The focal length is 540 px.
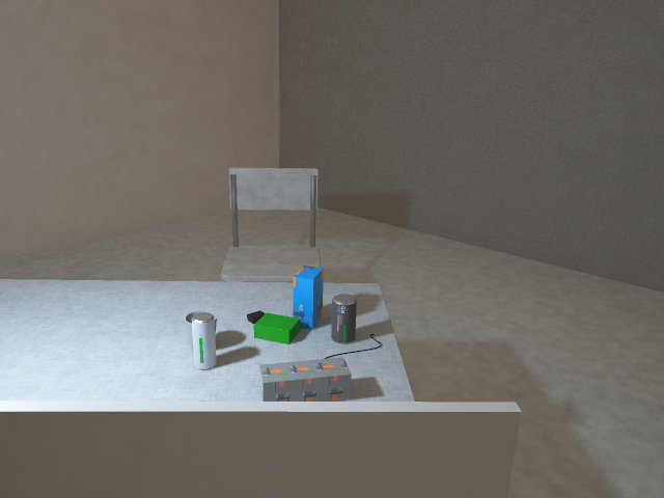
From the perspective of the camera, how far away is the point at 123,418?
2.037ft

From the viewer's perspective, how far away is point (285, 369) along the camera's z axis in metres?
1.20

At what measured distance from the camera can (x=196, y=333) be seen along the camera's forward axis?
128.0 cm

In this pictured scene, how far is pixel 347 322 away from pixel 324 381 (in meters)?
0.27

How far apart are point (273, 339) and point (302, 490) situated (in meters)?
0.80

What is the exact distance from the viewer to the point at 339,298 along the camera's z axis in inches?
56.82

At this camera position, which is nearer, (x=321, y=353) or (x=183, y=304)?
(x=321, y=353)

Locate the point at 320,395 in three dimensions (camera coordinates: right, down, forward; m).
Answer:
(-0.027, 0.326, 1.192)

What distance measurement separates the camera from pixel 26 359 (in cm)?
133.8

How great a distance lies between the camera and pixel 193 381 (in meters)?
1.27

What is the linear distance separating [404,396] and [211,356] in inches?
18.61

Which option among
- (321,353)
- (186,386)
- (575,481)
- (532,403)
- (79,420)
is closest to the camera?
(79,420)

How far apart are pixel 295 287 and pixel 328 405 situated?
34.29 inches

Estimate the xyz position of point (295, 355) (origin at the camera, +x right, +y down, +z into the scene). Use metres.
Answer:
(-0.096, 0.276, 1.392)

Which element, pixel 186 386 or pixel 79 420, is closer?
pixel 79 420

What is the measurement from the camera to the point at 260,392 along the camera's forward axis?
1217mm

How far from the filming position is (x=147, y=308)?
5.348 feet

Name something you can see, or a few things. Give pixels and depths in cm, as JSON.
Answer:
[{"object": "can", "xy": [203, 340], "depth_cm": 128.4}, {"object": "box", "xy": [277, 328], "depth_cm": 144.3}]
